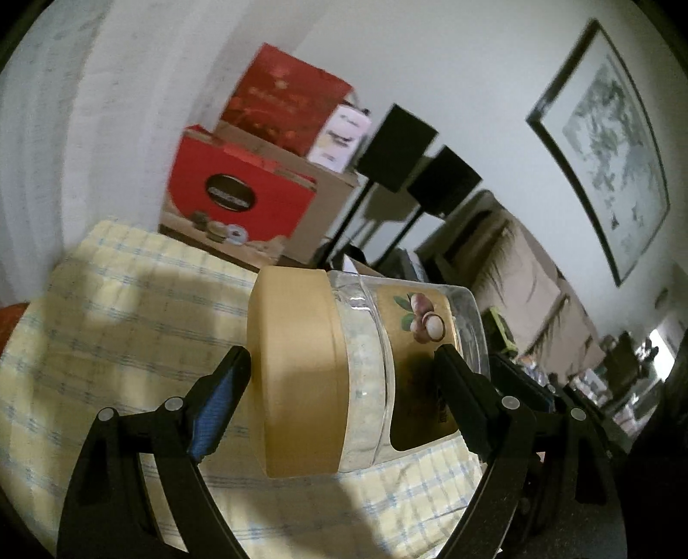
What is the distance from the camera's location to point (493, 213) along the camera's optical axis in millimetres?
930

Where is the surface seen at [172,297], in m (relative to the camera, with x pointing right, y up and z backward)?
(-0.182, -0.019, -0.242)

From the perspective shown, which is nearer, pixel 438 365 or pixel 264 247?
pixel 438 365

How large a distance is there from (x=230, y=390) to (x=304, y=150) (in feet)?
1.914

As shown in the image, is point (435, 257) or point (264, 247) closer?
point (264, 247)

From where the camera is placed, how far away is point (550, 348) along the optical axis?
1.079 meters

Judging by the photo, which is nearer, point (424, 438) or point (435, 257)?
point (424, 438)

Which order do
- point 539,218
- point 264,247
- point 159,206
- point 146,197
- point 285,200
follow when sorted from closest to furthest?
point 146,197, point 159,206, point 285,200, point 264,247, point 539,218

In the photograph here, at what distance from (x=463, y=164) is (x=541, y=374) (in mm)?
978

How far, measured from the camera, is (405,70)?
70.5 centimetres

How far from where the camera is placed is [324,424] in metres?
0.082

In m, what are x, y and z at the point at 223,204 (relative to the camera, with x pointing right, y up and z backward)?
(-0.249, 0.154, -0.498)

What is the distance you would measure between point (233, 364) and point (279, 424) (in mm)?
30

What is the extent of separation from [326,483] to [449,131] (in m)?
1.075

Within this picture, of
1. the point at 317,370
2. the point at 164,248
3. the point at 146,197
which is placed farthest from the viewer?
the point at 146,197

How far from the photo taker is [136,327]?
7.59 inches

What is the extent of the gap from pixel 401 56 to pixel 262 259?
0.830 metres

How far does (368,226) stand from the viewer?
3.583 ft

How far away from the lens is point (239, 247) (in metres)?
0.572

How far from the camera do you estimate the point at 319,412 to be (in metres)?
0.082

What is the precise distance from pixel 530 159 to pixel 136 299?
133.3cm

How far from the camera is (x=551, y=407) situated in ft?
0.315

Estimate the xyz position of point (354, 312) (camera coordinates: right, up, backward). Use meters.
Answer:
(0.004, -0.013, -0.103)
